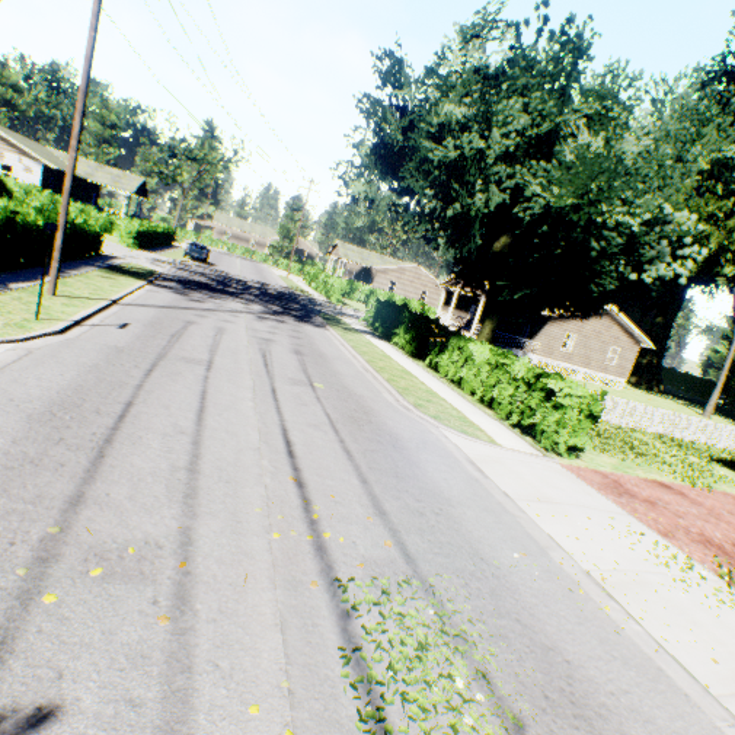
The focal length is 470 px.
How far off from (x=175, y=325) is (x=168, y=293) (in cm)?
687

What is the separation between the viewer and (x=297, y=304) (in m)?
32.3

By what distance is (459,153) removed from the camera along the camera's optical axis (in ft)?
48.7

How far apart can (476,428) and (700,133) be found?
48806 mm

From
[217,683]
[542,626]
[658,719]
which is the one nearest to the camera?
[217,683]

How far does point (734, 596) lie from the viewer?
24.4 ft

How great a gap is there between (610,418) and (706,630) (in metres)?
16.3

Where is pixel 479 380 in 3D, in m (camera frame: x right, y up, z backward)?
(4.24, -0.50, -17.28)

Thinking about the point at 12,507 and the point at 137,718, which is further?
the point at 12,507

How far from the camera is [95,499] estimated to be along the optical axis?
550 cm

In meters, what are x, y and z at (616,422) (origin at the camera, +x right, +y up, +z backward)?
(11.60, -2.58, -21.04)

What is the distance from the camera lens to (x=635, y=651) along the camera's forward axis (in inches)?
210

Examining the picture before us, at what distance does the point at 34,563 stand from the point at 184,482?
2093 millimetres

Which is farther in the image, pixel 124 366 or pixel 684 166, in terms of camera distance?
pixel 684 166

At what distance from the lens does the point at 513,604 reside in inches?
221

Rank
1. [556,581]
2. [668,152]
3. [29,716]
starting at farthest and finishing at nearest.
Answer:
[668,152], [556,581], [29,716]

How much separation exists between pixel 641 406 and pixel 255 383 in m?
18.3

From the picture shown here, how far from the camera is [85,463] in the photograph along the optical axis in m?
6.17

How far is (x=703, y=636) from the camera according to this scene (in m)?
5.93

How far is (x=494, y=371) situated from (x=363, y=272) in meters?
58.3

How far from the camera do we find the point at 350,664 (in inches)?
163

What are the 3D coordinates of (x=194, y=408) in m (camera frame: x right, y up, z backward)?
(-3.26, -0.78, -9.02)

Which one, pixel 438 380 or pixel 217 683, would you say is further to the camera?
pixel 438 380
